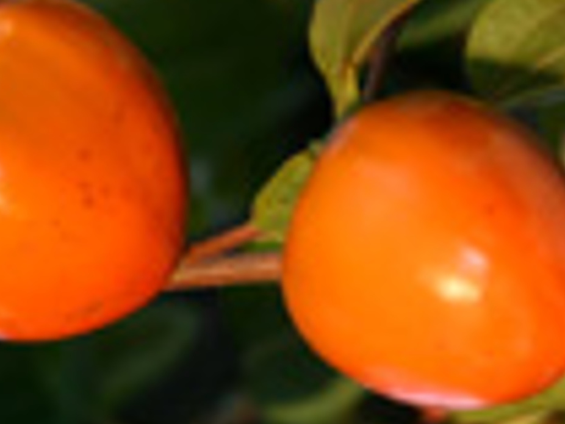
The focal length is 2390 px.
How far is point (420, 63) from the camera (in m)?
0.608
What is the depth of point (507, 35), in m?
0.458
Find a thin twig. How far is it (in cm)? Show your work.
Pixel: (227, 271)
Edges: (171, 279), (280, 264)
Apparent span = sqrt((280 - 171)**2 + (279 - 264)**2) = 110 px
Real span ~ 2.1 cm
Depth = focal length * real span / apparent span = 2390 * 2.1 / 110 = 45.6 cm
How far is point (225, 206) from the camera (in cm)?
68.5
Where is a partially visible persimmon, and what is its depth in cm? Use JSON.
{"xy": [443, 256], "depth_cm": 41.1}
